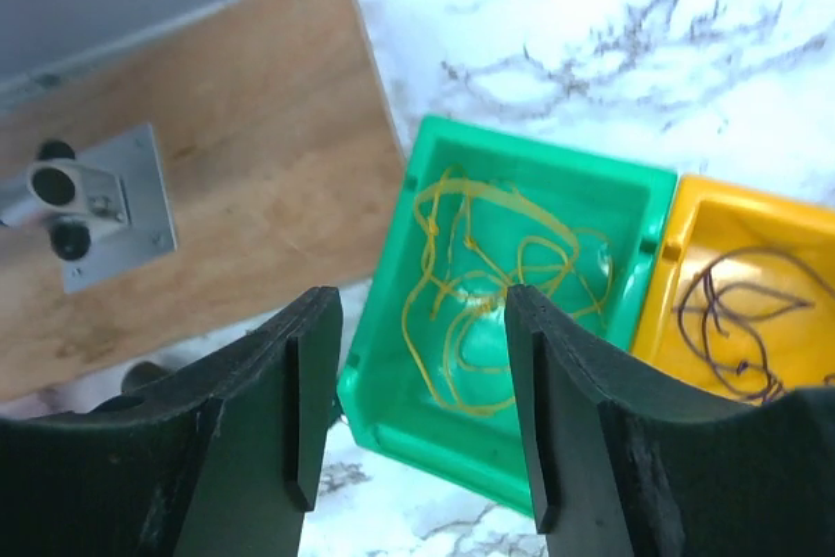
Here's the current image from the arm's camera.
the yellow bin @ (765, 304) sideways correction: Right 17.6 cm
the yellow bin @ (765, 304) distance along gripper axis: 7.0 cm
